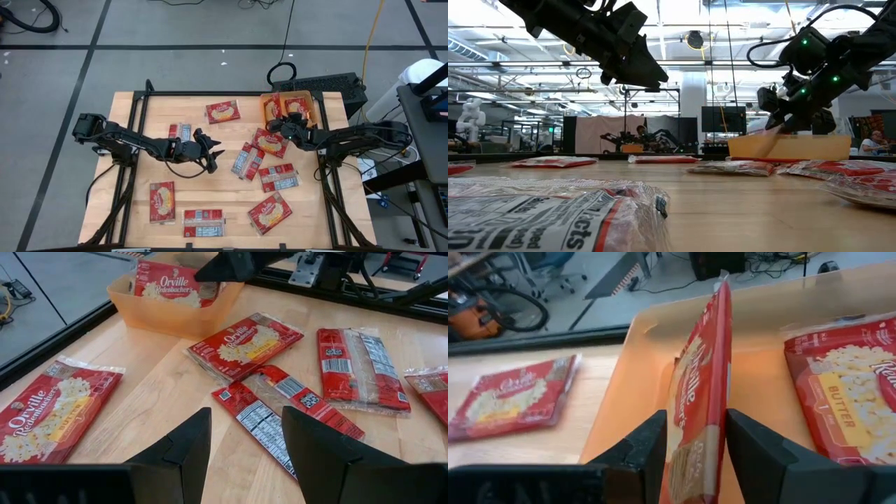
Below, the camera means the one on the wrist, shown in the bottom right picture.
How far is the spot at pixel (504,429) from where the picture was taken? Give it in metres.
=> 0.246
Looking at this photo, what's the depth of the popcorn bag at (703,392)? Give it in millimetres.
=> 111
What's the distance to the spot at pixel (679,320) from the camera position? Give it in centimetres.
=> 22.8
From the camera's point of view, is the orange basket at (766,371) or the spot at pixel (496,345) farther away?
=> spot at pixel (496,345)
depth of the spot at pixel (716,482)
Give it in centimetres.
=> 8.3
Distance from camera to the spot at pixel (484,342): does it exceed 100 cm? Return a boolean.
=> False
